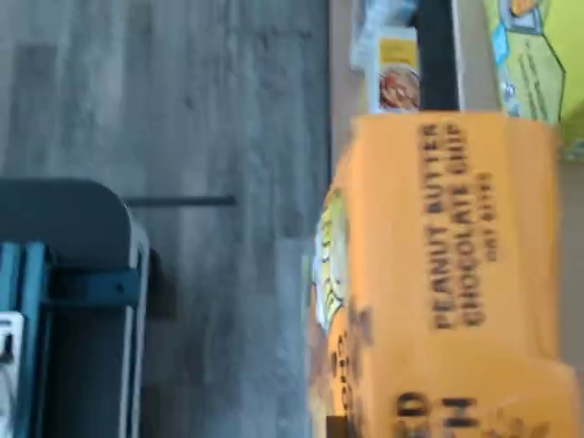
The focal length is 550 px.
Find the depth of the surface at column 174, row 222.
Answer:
994 millimeters
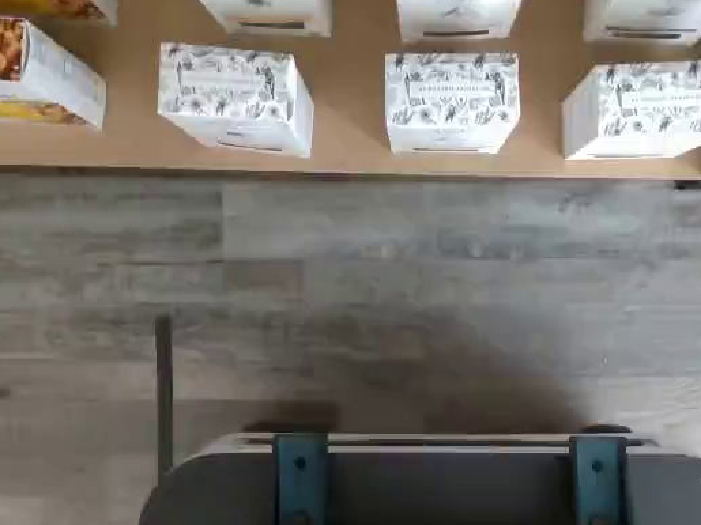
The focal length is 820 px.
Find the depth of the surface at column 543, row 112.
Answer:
911 millimeters
